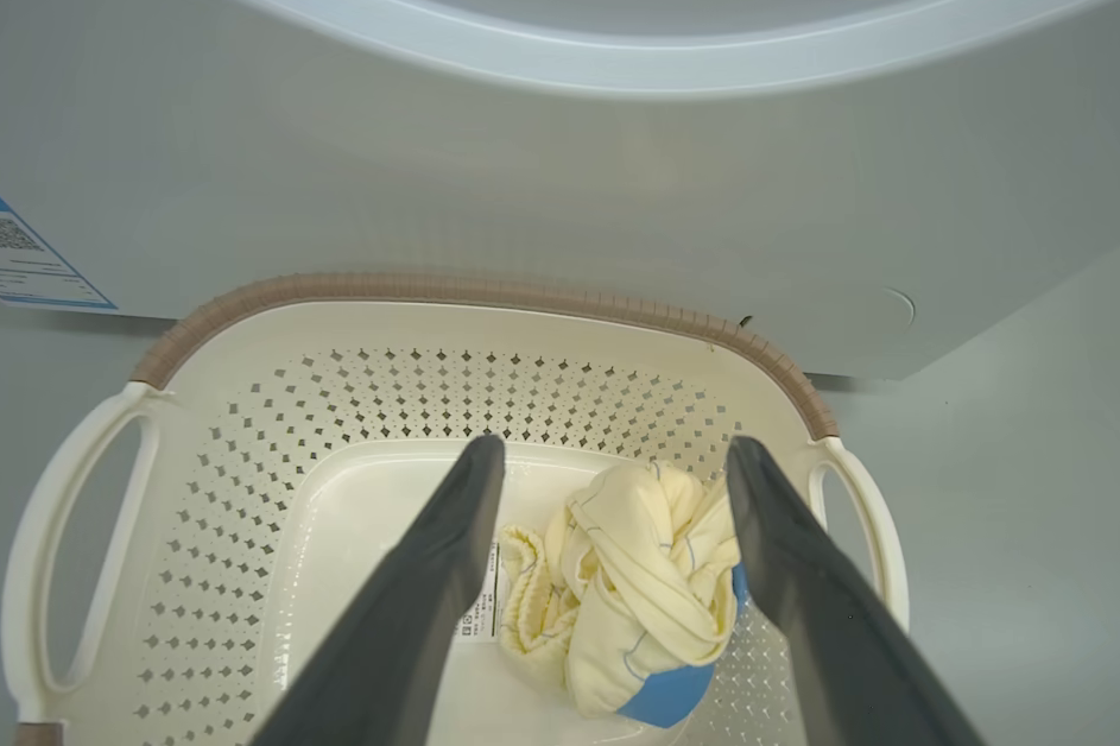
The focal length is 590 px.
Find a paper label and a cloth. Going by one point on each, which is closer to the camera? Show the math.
Paper label: pixel (6, 270), depth ≈ 25.4 cm
Cloth: pixel (619, 614), depth ≈ 22.9 cm
Compare the depths: 22.9 < 25.4
Closer to the camera: cloth
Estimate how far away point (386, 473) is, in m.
0.33
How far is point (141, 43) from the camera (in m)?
0.16
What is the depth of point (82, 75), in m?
0.17
